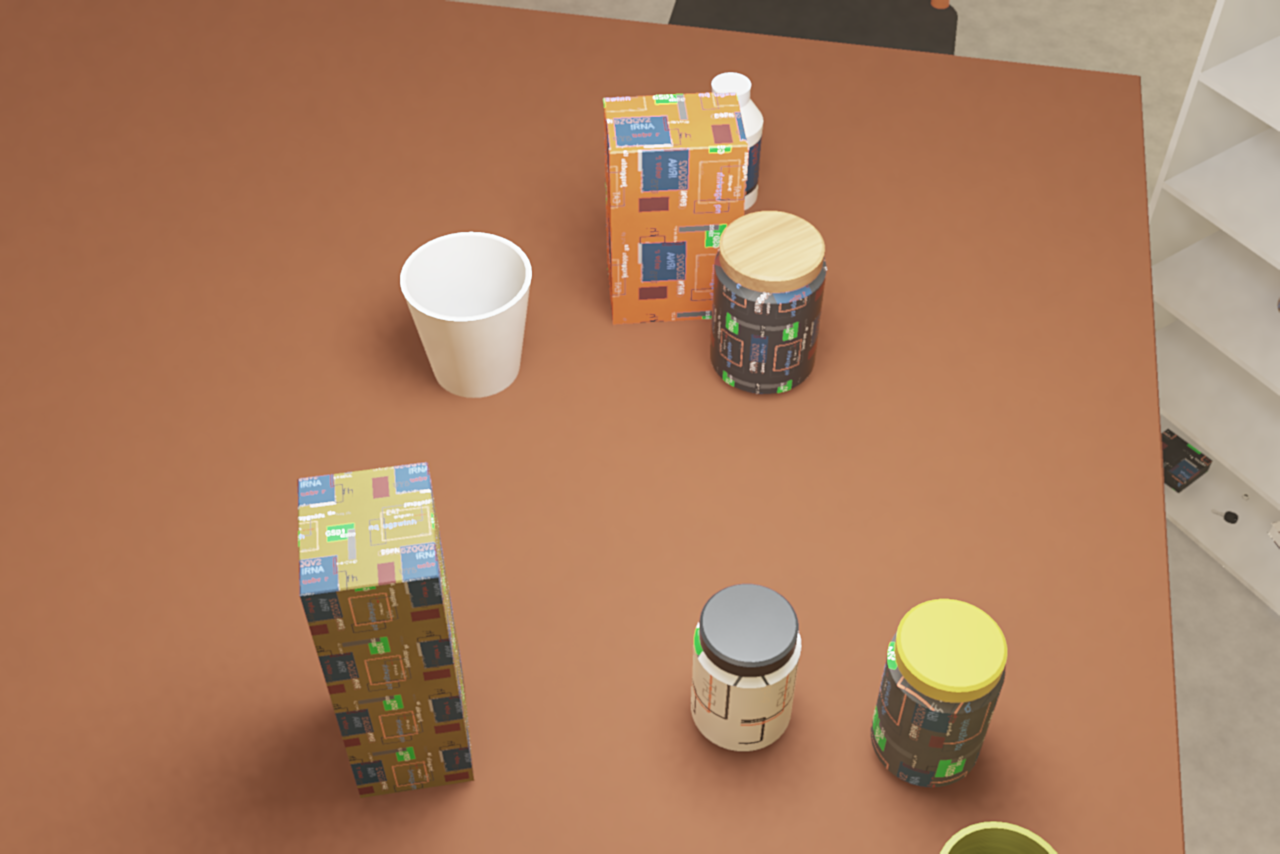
camera to the box seen at (670, 200) distance pls
(A) 61.2 inches (B) 92.3 inches (C) 40.5 inches
C
Tell me if the jar seen at (767, 302) is beyond 50 inches from the camera.
(A) Yes (B) No
B
am i right that the spot at (1015, 175) is further from camera than the spot at (526, 525)
(A) No (B) Yes
B
Is the spot at (1012, 636) out past 20 inches from the camera?
(A) No (B) Yes
B
Estimate how far from the lens the spot at (721, 126) is.
(A) 19.5 inches (B) 39.9 inches
B
How far away from the viewer does the spot at (718, 207) sit?
(A) 75.2 inches (B) 40.9 inches
B
Measure the straight-line distance from the spot at (1012, 636) to the spot at (1015, 175).
(A) 10.7 inches (B) 18.6 inches (C) 32.3 inches (D) 6.1 inches
B
Distance of the spot at (731, 285) from the lens?
(A) 21.2 inches (B) 39.4 inches
B
